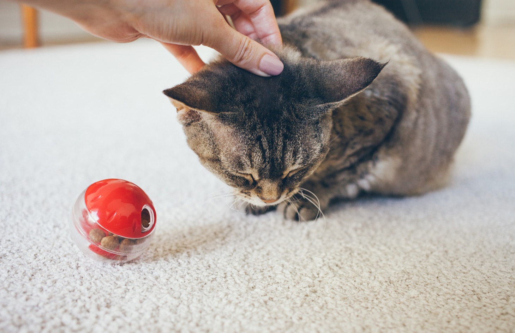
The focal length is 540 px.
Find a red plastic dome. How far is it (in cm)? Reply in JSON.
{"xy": [121, 208], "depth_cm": 39.9}
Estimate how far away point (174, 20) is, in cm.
41.0
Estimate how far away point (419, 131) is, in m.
0.533
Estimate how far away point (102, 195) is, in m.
0.404
